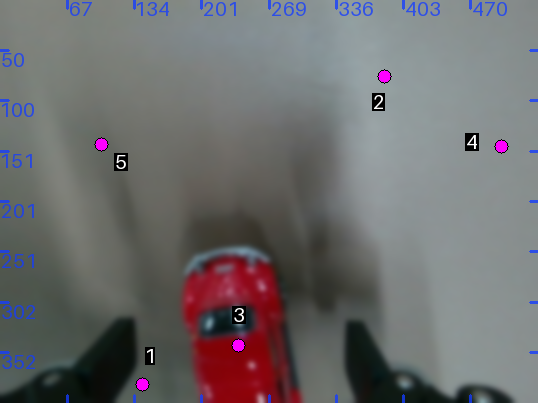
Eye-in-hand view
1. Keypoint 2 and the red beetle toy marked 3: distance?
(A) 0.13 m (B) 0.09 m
(A)
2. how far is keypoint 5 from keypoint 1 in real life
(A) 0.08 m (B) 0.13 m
(B)
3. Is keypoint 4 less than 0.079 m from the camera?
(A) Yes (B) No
(B)
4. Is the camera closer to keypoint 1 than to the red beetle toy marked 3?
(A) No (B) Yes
(A)
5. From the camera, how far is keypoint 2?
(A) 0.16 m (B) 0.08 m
(A)
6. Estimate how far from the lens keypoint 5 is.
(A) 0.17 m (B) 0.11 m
(A)
